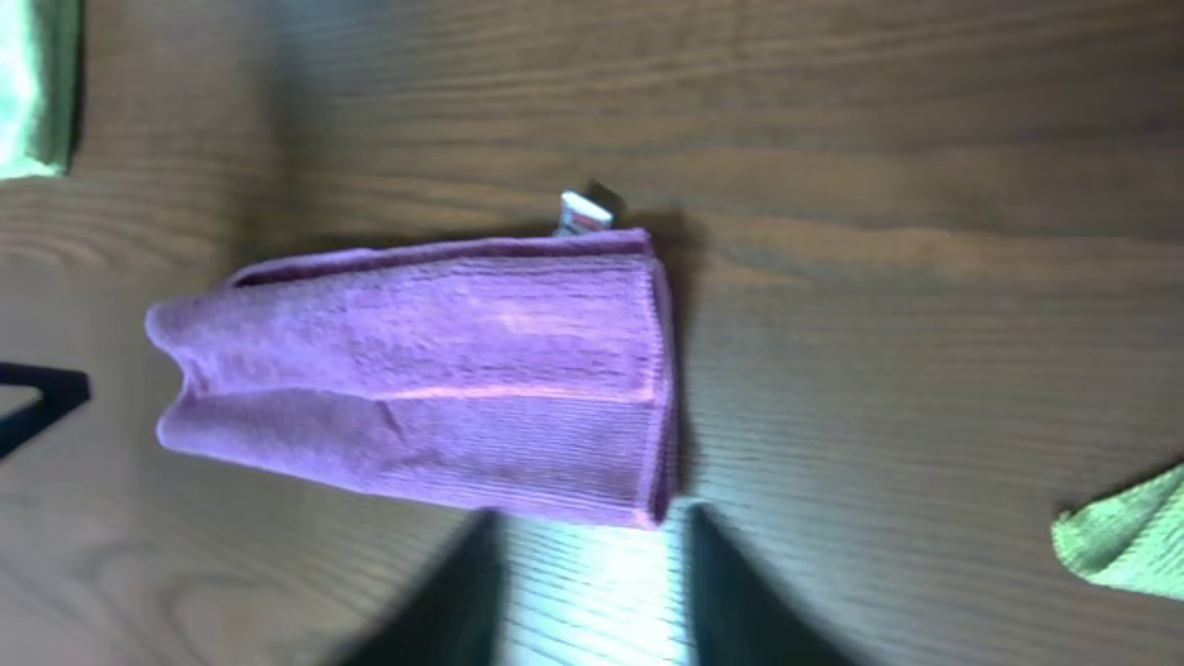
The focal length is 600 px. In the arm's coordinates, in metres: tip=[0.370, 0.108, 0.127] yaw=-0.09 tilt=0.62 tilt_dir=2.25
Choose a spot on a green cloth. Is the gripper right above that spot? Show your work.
Green cloth: at (1116, 539)
Spot straight below the gripper: (757, 427)
Offset right in the image ≈ 0.104 m
Offset up in the image ≈ -0.024 m
Image right, in the arm's axes = (cos(yaw), sin(yaw)) = (cos(-0.09), sin(-0.09)) = (0.996, -0.090)
Image up, in the arm's axes = (-sin(yaw), cos(yaw)) = (0.090, 0.996)
Move = offset right × image right + offset up × image up = 0.104 × (0.996, -0.090) + (-0.024) × (0.090, 0.996) = (0.101, -0.033) m
Goal = tip + move = (0.370, 0.108) + (0.101, -0.033) = (0.471, 0.075) m
Distance to move = √(0.101² + (-0.033)²) = 0.106 m
Lined up (within 0.02 m)? 0.106 ≥ 0.02, so no
